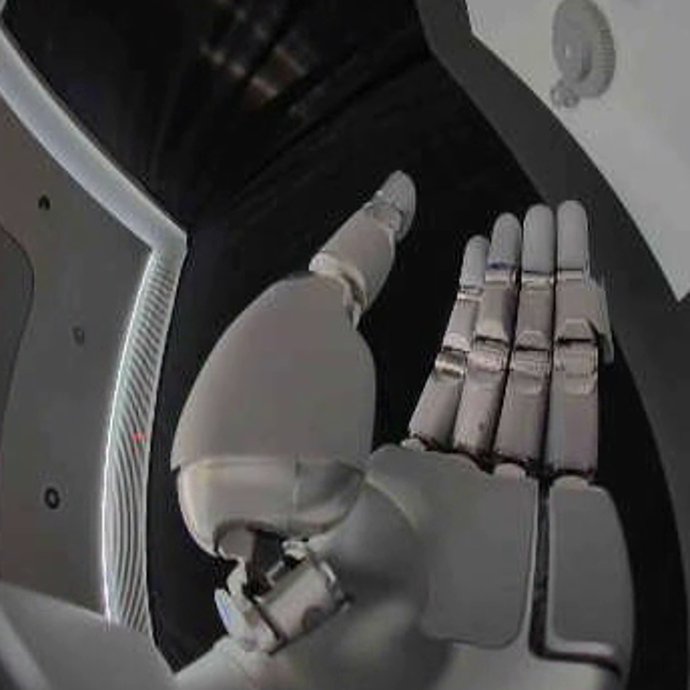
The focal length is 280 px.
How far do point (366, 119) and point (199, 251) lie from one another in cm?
107.1

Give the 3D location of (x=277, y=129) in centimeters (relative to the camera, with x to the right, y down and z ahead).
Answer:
(-35.3, -80.4, 113.9)

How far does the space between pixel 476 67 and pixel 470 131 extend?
0.501m

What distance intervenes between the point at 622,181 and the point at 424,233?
0.584m

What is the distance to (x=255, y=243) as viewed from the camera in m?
1.151

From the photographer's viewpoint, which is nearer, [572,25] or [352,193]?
[572,25]

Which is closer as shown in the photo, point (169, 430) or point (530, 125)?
point (530, 125)

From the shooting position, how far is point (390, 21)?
74.7cm

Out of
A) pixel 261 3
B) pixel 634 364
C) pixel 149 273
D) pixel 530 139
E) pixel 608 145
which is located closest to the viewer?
pixel 608 145

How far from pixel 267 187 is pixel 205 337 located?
630mm

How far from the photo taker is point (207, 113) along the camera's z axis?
105.3cm

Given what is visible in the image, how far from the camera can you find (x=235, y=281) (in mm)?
1168

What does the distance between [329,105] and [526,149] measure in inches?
42.02

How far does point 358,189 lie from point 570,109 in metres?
0.832

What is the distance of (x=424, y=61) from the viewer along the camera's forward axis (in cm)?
87.1

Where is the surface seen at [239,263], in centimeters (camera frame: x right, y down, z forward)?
(-48.1, -27.7, 118.4)

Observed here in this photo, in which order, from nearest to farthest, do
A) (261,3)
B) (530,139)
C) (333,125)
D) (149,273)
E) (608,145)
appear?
(608,145) → (530,139) → (261,3) → (333,125) → (149,273)

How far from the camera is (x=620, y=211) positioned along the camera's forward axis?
0.139 m

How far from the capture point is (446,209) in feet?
2.229

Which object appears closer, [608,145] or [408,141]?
[608,145]

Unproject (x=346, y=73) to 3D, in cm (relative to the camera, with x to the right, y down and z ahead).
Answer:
(-3.3, -90.8, 93.0)

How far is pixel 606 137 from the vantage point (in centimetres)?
11.6

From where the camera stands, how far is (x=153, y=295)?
4.613ft
